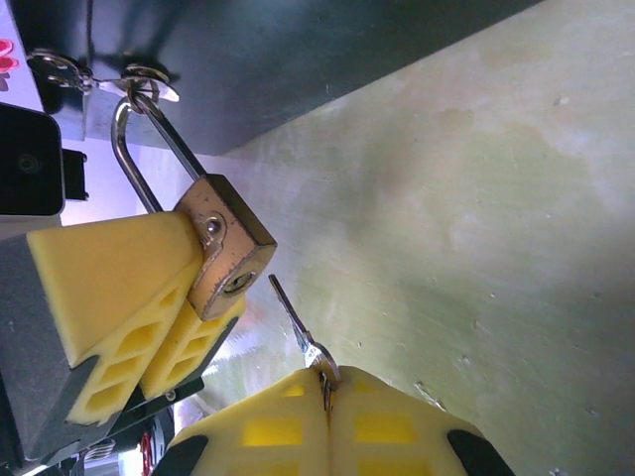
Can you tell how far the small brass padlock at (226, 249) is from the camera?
93 mm
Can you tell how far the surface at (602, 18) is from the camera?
63 mm
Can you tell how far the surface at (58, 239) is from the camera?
88 mm
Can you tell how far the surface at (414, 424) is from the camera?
67 mm
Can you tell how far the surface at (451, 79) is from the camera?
89 mm
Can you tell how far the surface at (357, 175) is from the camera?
118 mm
